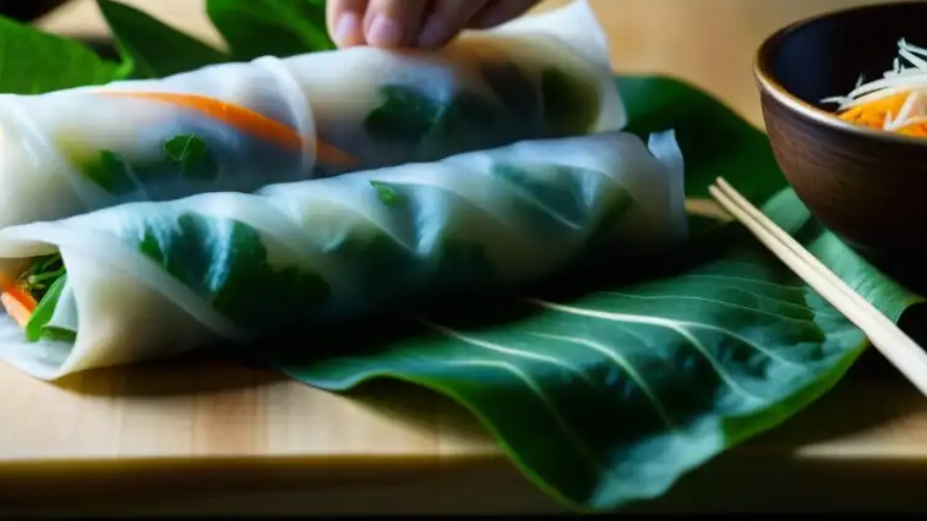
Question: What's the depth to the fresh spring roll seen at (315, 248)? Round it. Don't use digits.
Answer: Fifty-nine centimetres.

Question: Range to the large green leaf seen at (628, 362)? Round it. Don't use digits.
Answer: Fifty-six centimetres.

